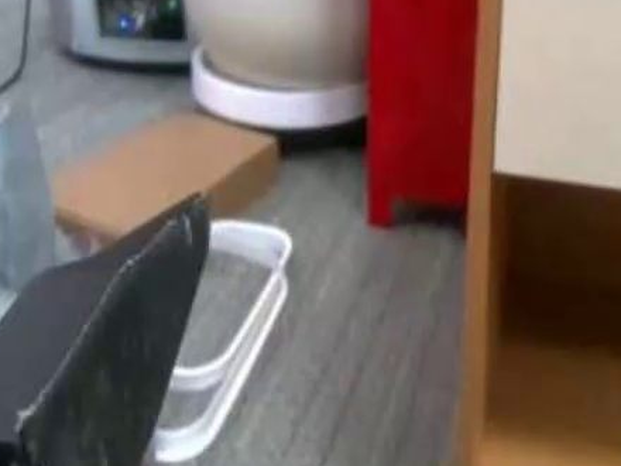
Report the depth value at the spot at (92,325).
It's roughly 9.2 centimeters from the lens.
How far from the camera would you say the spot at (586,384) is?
Depth: 58.2 centimeters.
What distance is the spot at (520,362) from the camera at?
About 61.1 centimeters.
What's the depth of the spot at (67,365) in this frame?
That's 8.7 centimeters.
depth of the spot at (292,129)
Around 112.1 centimeters.
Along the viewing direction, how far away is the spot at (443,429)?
The depth is 65.9 centimeters.
